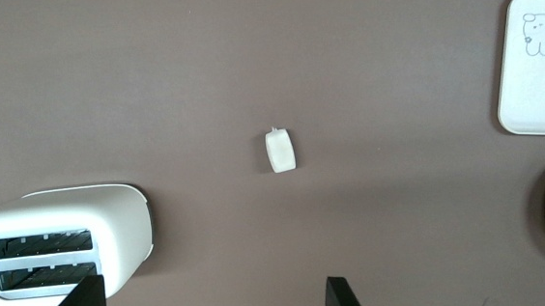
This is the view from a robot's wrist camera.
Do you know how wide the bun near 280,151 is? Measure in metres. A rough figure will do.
The estimated width of the bun near 280,151 is 0.04 metres.
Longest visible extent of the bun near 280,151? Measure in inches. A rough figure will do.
At its longest, the bun near 280,151 measures roughly 3 inches.
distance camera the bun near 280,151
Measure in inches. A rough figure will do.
The bun near 280,151 appears at a camera distance of 22 inches.
